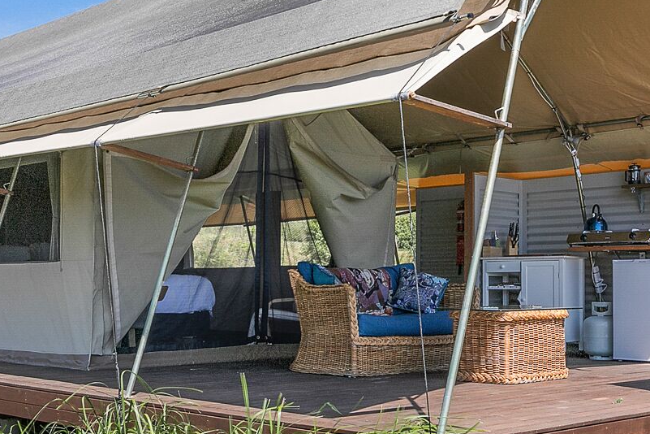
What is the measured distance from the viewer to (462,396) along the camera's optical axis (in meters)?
5.38

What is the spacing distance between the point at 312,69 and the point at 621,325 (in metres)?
3.74

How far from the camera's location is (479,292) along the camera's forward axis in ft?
27.5

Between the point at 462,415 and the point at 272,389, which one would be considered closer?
the point at 462,415

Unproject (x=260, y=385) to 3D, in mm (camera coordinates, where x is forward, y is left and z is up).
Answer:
(5982, 373, -953)

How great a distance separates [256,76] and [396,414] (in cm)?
171

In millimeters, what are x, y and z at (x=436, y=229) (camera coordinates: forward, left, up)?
(10193, -1045, -112)

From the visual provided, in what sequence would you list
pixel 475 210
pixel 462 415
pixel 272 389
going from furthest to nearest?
pixel 475 210
pixel 272 389
pixel 462 415

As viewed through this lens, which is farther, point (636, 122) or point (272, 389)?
point (636, 122)

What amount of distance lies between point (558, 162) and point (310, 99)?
5.17m

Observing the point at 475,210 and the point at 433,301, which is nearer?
the point at 433,301

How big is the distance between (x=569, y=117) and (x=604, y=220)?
953 millimetres

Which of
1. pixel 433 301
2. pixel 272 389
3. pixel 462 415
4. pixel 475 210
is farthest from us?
pixel 475 210

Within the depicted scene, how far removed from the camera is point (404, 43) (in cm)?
438

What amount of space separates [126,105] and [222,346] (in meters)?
2.33

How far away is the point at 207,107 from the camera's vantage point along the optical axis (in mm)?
4954

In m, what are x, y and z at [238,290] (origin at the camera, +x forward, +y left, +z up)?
(7.50, 0.63, -0.52)

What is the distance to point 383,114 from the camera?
830 cm

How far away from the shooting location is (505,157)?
9245mm

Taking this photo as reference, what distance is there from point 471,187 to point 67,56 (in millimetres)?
3524

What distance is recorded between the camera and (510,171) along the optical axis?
941cm

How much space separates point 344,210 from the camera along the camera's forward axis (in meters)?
7.89

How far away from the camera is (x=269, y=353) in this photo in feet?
24.8
